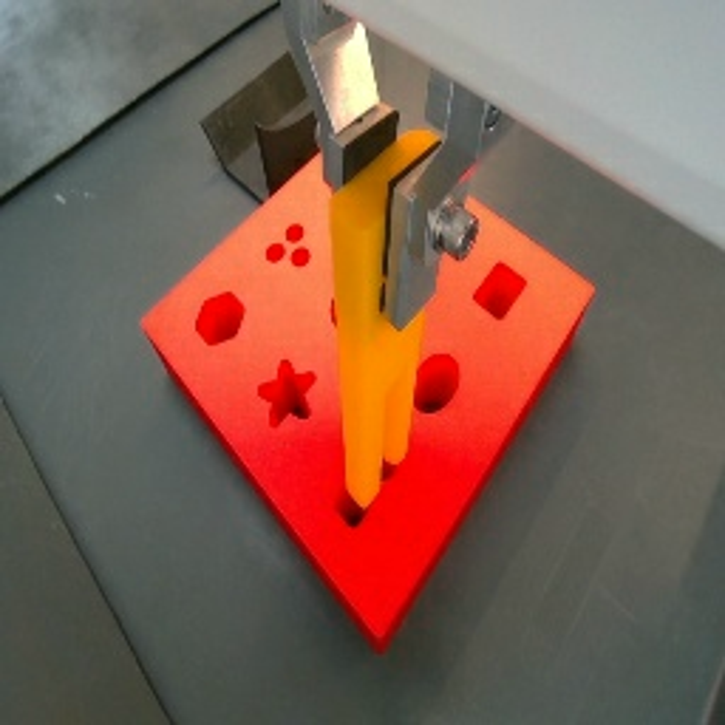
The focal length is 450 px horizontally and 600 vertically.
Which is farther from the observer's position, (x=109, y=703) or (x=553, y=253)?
(x=553, y=253)

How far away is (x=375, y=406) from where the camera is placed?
18.3 centimetres

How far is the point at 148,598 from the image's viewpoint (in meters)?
0.285

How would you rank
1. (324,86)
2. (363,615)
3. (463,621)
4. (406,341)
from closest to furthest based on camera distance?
(324,86)
(406,341)
(363,615)
(463,621)

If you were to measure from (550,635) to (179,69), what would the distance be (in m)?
0.576

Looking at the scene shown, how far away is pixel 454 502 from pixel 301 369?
0.115 m

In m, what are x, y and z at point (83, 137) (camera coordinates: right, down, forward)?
(-0.299, -0.189, 0.485)

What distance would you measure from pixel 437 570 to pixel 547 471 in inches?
3.75

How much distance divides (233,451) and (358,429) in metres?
0.119

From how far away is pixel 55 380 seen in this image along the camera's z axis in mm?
358

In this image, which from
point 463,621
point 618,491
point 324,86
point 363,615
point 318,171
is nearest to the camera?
point 324,86

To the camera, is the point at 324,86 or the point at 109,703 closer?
the point at 324,86

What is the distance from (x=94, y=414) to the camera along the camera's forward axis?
13.52 inches

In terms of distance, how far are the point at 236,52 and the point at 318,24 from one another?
0.514 metres

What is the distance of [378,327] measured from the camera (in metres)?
0.154

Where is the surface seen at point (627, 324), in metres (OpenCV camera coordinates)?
(0.220, -0.025, 0.354)

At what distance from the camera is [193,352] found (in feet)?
0.995

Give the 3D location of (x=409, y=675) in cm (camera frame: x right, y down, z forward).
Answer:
(3.3, 13.7, 26.0)

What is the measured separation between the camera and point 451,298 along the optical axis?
0.310m

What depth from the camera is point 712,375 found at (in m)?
0.331

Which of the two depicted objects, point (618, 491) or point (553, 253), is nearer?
point (618, 491)

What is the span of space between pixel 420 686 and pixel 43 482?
28.5 cm

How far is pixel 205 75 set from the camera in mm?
530
